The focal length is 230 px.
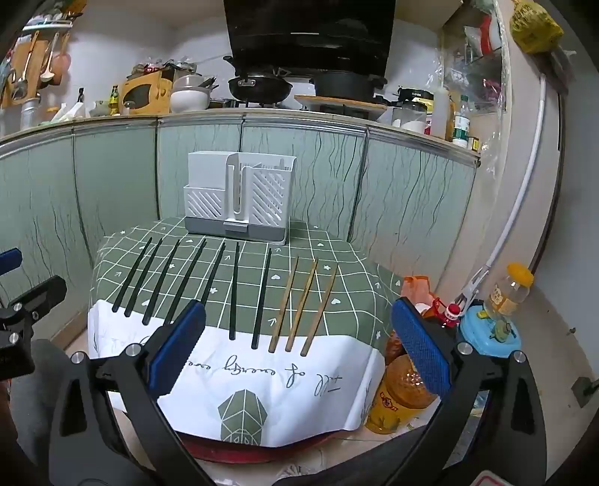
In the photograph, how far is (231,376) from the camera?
209 mm

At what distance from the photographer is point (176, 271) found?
0.362 meters

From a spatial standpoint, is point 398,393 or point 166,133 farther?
point 166,133

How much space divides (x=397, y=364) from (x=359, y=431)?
26.6cm

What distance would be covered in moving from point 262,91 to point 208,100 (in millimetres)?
248

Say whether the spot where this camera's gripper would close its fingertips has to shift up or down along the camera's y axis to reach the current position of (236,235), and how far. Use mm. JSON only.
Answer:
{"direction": "up", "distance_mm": 45}

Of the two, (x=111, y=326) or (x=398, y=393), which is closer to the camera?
(x=111, y=326)

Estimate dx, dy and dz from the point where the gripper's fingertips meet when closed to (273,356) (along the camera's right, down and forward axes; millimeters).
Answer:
(-29, 102, 116)

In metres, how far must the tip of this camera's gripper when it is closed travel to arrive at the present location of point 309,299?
0.230

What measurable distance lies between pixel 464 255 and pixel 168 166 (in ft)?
4.184

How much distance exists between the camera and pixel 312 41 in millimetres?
881

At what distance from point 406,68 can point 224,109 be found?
1.072 m

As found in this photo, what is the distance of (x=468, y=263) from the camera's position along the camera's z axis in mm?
650

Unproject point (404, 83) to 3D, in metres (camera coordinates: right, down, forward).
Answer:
(0.623, -0.907, 1.003)

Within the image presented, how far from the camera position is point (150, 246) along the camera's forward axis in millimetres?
421

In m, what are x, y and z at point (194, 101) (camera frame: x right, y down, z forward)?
(-0.433, -0.579, 0.771)

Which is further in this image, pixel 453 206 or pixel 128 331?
pixel 453 206

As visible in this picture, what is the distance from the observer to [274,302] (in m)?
0.336

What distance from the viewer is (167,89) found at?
2.989 feet

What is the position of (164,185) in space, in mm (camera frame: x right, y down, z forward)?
(-622, -250, 932)

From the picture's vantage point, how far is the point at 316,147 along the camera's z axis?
2.448 feet

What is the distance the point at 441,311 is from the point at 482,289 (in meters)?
0.235

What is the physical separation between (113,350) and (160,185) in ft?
3.083

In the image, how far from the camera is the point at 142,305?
0.899 ft

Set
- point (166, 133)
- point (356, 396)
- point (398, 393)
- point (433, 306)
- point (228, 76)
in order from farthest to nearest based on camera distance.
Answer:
point (228, 76) → point (166, 133) → point (433, 306) → point (398, 393) → point (356, 396)

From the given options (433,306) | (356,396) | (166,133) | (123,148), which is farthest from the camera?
(166,133)

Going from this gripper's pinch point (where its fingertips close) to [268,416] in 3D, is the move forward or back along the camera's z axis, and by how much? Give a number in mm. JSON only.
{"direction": "forward", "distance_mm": 48}
